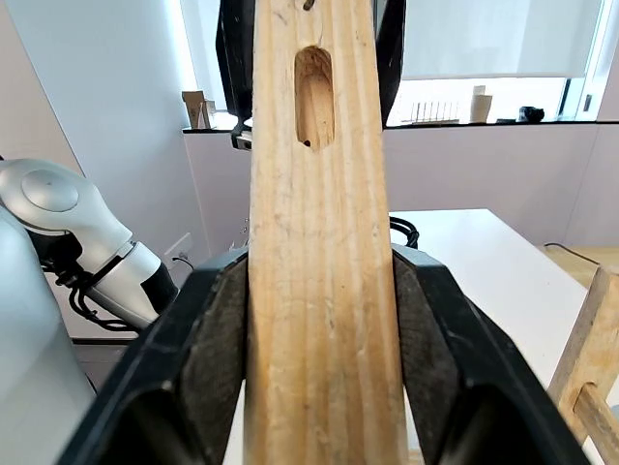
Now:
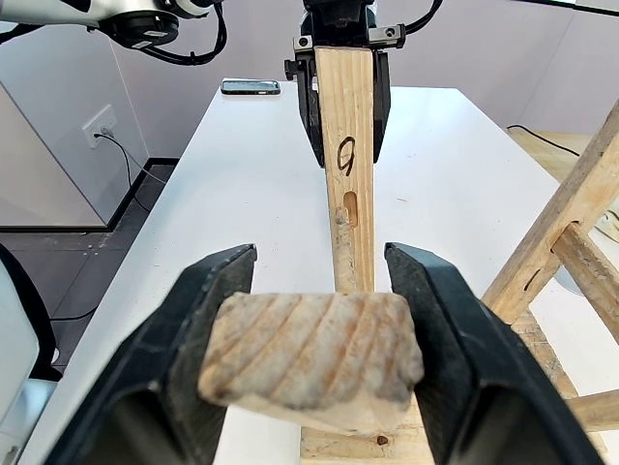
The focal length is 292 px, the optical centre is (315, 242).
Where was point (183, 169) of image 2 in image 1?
hidden
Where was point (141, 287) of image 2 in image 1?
hidden
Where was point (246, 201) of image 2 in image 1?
hidden
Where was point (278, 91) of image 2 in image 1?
hidden
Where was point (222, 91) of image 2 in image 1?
hidden
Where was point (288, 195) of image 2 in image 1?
hidden
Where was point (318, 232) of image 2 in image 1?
hidden
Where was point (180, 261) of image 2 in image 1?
hidden
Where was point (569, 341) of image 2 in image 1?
out of view
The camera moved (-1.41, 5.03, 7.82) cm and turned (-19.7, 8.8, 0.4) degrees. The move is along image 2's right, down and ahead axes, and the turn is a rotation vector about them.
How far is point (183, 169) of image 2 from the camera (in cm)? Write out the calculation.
Match in image 1: hidden, so can't triangulate
Depth by eye: about 51.6 cm
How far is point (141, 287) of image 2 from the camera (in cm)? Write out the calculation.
Match in image 1: hidden, so can't triangulate
Depth by eye: about 33.4 cm
